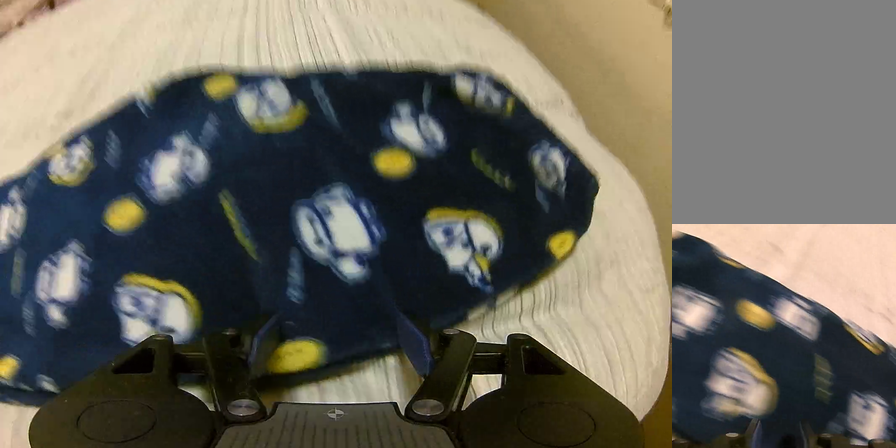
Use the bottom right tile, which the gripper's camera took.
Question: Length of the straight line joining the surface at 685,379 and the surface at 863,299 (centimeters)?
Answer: 33.0

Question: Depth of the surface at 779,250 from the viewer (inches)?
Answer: 16.4

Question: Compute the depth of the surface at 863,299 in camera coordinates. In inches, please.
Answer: 15.8

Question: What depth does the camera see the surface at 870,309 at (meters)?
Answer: 0.387

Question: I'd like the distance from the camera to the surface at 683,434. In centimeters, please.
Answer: 15.0

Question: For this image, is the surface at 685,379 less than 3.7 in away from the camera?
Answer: no

